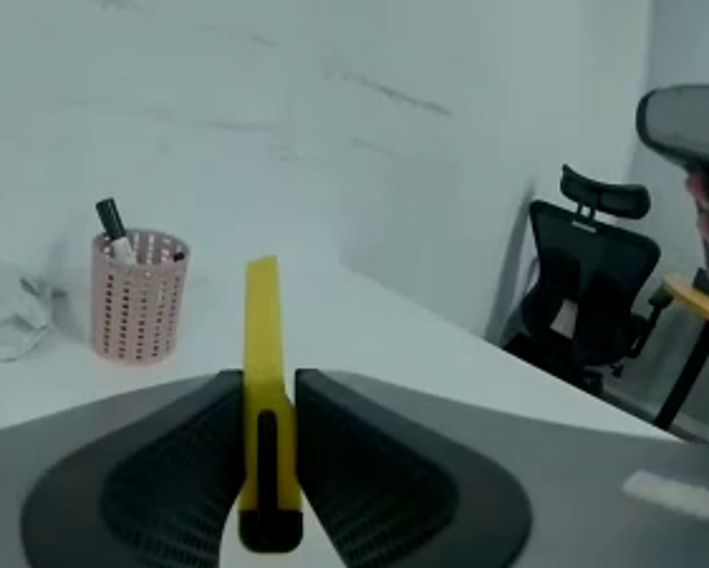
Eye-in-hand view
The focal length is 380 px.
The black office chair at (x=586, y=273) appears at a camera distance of 1.56 m.
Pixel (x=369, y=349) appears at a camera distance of 0.45 m.
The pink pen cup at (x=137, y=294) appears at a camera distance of 0.27 m.
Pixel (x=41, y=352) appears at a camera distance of 0.26 m.
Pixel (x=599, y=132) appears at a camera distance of 1.99 m.
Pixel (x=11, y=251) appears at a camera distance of 0.27 m.
